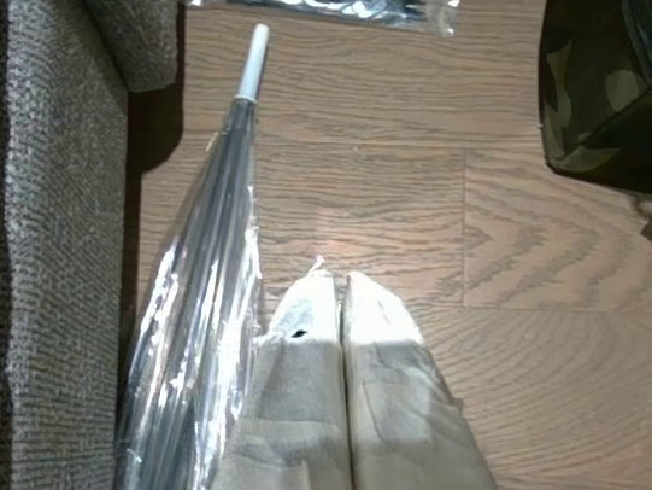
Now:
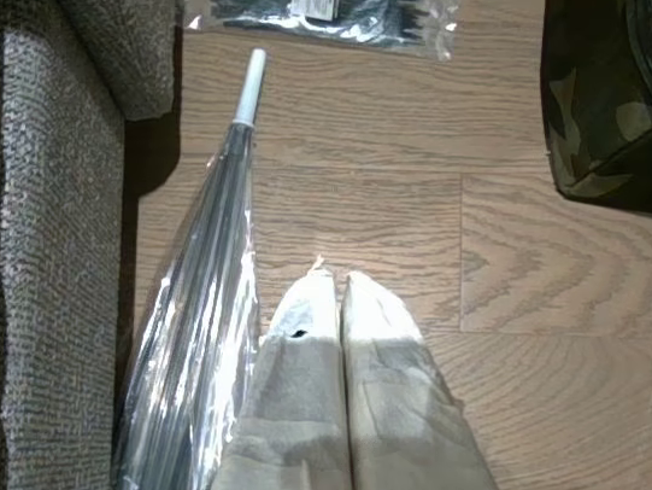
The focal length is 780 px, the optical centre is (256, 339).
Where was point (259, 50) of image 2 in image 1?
[262, 26]
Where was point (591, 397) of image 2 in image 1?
[594, 372]
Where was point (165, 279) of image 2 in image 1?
[168, 254]
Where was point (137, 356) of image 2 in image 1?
[141, 331]
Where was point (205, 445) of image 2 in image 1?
[209, 419]
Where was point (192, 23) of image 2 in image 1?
[194, 0]
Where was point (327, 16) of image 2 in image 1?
out of view
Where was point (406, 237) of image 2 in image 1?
[409, 212]
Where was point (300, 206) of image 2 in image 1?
[303, 182]
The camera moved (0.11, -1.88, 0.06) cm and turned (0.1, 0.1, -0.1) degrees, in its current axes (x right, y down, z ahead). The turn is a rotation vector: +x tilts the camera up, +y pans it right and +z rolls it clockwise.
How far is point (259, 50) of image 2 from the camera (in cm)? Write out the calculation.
Same point in image 1: (262, 26)
Lens distortion: small
Without the rotation = (262, 26) rotated by (-0.1, -0.1, 0.1) degrees = (261, 28)
Disparity in y = 28 - 50 = -22 px
Pixels from centre = 28 - 339 = -311 px
Depth = (focal length * move down - pixels from centre * move ahead) / disparity = (780 * (-1.88) - (-311) * 0.06) / (-22) = (-1466.4 - (-18.66)) / (-22) = -1447.74 / (-22) = 65.8 cm
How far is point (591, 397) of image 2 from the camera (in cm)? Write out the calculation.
Same point in image 1: (594, 372)
Lens distortion: small
Without the rotation = (594, 372) rotated by (-0.1, -0.1, 0.1) degrees = (592, 374)
Disparity in y = 374 - 397 = -23 px
Pixels from centre = 374 - 339 = 35 px
Depth = (focal length * move down - pixels from centre * move ahead) / disparity = (780 * (-1.88) - 35 * 0.06) / (-23) = (-1466.4 - 2.1) / (-23) = -1468.5 / (-23) = 63.8 cm
